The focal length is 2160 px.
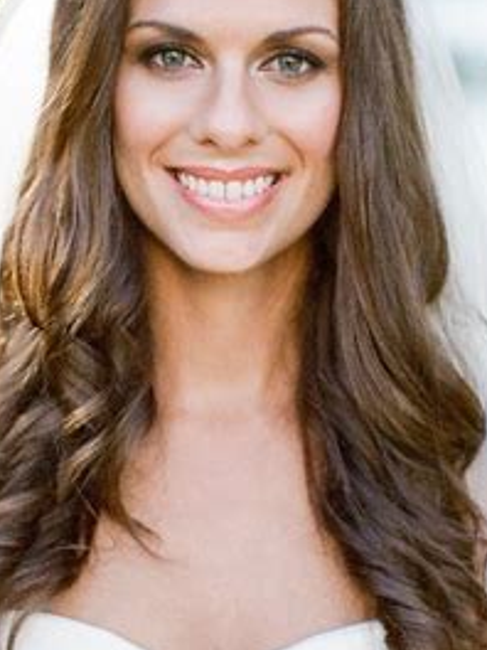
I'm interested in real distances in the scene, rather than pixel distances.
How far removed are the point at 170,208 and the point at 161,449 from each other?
0.41m

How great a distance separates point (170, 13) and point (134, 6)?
65 millimetres

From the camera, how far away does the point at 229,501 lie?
2.98 m

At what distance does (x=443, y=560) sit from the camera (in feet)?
9.46

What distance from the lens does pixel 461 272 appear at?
9.98 ft

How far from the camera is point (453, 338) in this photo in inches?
119

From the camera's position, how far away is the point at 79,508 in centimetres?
291

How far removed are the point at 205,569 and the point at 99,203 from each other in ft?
1.69

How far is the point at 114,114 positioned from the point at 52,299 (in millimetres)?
289

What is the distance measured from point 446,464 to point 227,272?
1.39ft

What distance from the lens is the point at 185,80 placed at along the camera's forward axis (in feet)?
9.14

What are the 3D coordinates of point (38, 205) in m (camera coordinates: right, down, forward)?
(-0.28, -0.16, 2.99)

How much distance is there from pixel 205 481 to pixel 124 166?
45 centimetres

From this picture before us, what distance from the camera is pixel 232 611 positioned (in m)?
2.84

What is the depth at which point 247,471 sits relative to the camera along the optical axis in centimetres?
301

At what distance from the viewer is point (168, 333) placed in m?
3.04

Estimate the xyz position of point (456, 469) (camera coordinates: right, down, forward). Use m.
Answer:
(0.30, 0.20, 3.01)

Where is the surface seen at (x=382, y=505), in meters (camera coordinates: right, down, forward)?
(0.19, 0.24, 2.92)
